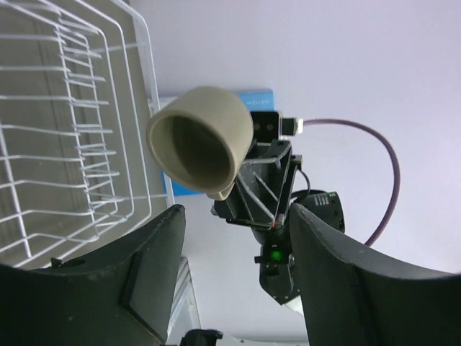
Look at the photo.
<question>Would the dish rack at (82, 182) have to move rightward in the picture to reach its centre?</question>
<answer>Yes</answer>
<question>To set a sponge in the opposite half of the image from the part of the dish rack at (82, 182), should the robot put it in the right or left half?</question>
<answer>Right</answer>
